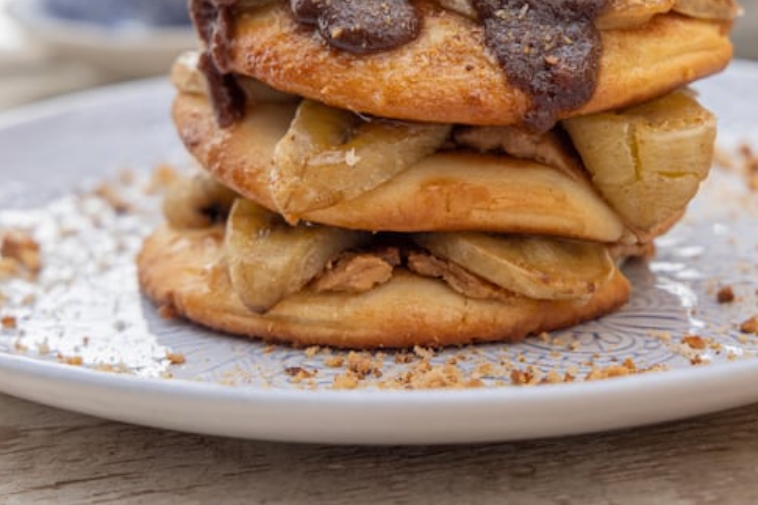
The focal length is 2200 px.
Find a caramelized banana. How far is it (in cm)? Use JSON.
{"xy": [525, 261], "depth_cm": 46.0}
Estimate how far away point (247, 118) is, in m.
0.486
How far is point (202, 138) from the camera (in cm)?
49.0
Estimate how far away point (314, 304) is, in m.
0.459
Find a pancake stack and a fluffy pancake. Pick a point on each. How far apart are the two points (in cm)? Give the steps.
Pancake stack: at (429, 116), depth ≈ 44.4 cm
Fluffy pancake: at (464, 66), depth ≈ 44.8 cm
Offset in the image plane ≈ 1.3 cm
Depth offset = 44.8 - 44.4 = 0.4 cm
Total distance = √(offset in the image plane² + depth offset²) = √(1.3² + 0.4²) = 1.4 cm
